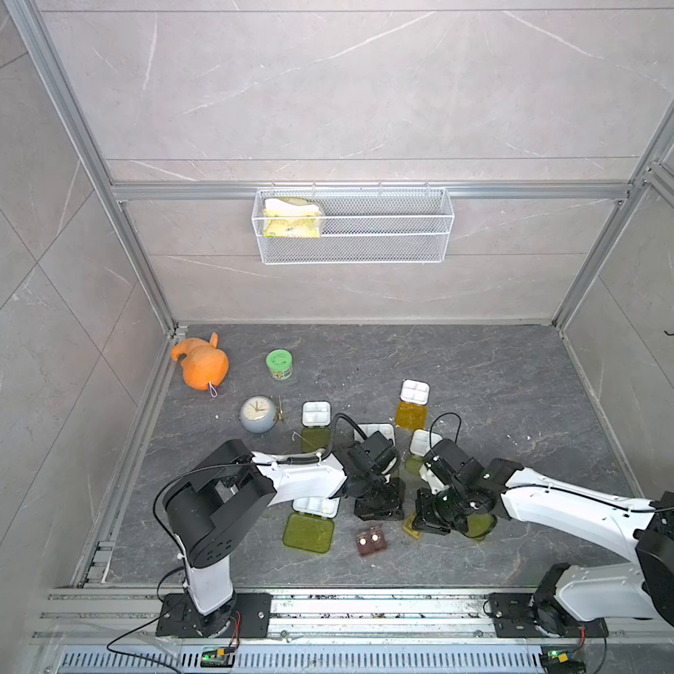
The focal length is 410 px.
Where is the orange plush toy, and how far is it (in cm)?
(204, 364), 103.0 cm
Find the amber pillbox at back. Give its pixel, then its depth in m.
(411, 411), 1.040 m
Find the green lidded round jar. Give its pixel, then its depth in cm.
(279, 361), 107.8 cm
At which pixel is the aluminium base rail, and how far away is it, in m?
(460, 622), 0.747 m
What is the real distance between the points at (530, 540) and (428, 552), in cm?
21.5
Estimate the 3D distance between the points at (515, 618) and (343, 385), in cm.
61.6
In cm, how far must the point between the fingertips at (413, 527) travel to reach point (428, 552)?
6.1
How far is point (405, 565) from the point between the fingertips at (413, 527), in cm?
7.4
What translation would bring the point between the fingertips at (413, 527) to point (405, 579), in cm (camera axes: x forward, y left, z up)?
-3.0, 2.0, -8.9
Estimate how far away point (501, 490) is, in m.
0.595
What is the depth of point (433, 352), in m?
1.166
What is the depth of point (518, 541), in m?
0.839
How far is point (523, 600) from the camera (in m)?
0.763
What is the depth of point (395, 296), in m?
1.202
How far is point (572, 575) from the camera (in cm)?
62.9
